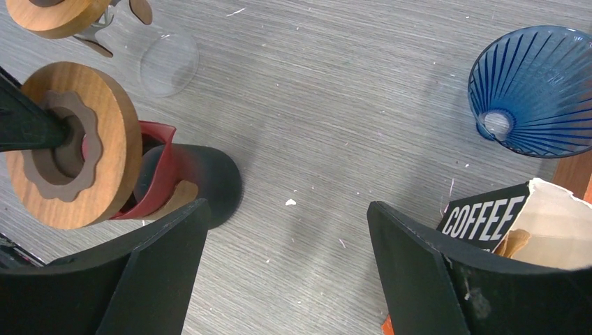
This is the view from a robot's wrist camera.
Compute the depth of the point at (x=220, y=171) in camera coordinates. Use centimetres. 29.2 centimetres
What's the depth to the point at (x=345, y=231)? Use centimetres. 29.3 centimetres
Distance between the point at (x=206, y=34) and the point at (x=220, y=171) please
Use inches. 7.4 inches
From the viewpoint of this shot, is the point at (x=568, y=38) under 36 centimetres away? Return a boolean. True
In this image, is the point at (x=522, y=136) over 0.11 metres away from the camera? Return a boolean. True
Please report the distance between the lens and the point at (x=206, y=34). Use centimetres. 36.9 centimetres
